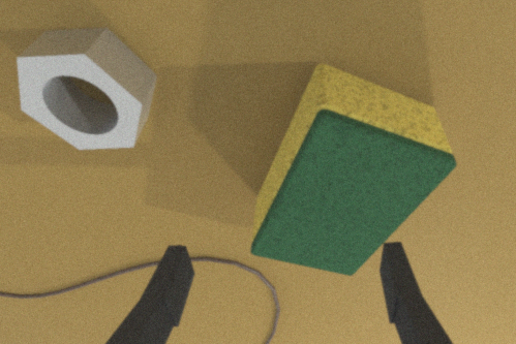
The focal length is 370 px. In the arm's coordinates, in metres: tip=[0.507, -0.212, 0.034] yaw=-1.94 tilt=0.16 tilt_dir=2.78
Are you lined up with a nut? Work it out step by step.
Nut: at (72, 104)
Going straight down, the gripper lands at: (288, 204)
Offset right in the picture ≈ -0.083 m
Offset up in the picture ≈ 0.030 m
Picture right, in the arm's axes = (cos(yaw), sin(yaw)) = (cos(-1.94), sin(-1.94)) = (-0.361, -0.933)
Picture up, in the arm's axes = (-sin(yaw), cos(yaw)) = (0.933, -0.361)
Move = offset right × picture right + offset up × picture up = -0.083 × (-0.361, -0.933) + 0.030 × (0.933, -0.361) = (0.058, 0.067) m
Target = tip + move = (0.507, -0.212) + (0.058, 0.067) = (0.565, -0.145) m
Length of the move = √(0.058² + 0.067²) = 0.089 m
Lined up (within 0.02 m)? 0.089 ≥ 0.02, so no
